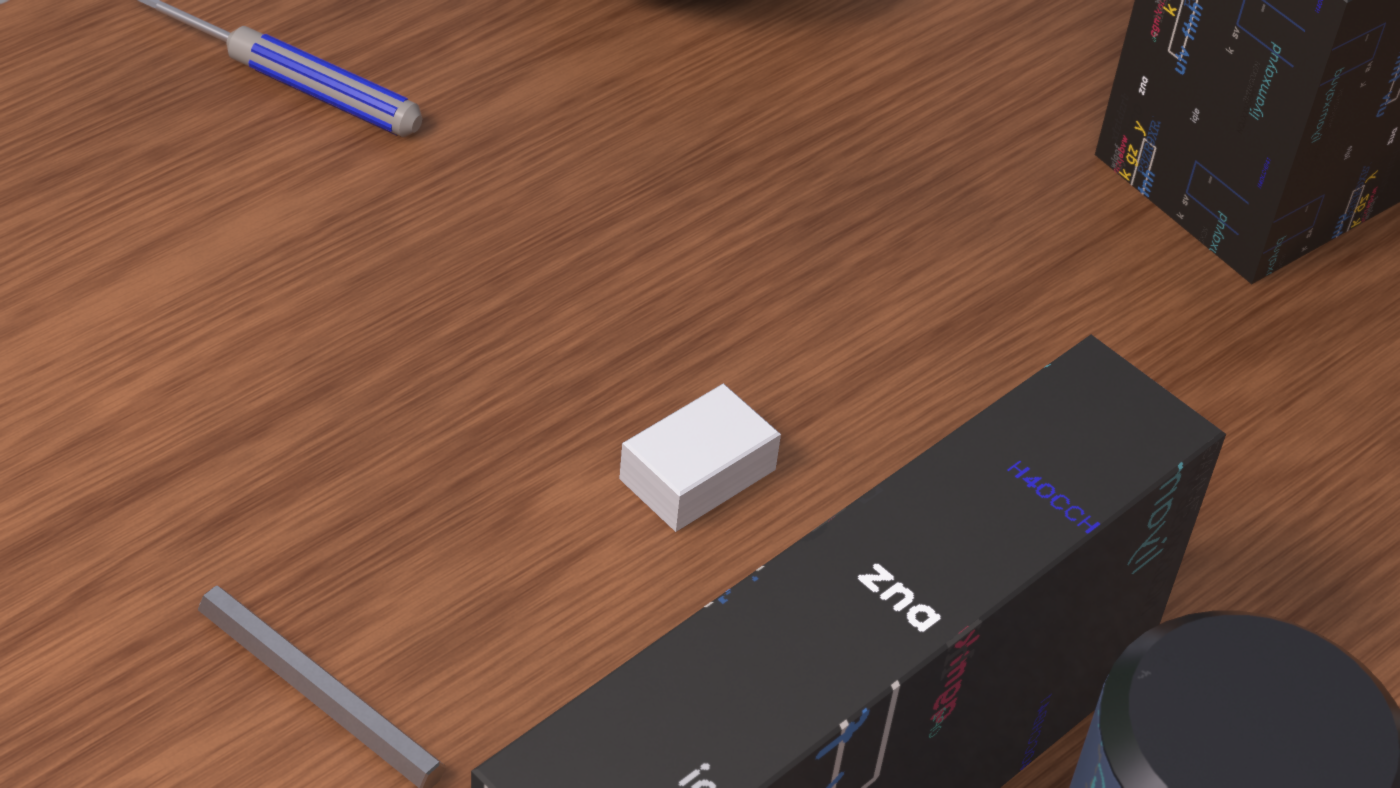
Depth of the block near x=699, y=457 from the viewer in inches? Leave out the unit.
23.5
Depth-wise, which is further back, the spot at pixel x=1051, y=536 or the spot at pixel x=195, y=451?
spot at pixel x=195, y=451
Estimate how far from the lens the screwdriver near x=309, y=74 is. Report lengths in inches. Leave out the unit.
27.1
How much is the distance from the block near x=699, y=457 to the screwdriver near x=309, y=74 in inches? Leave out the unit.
7.0
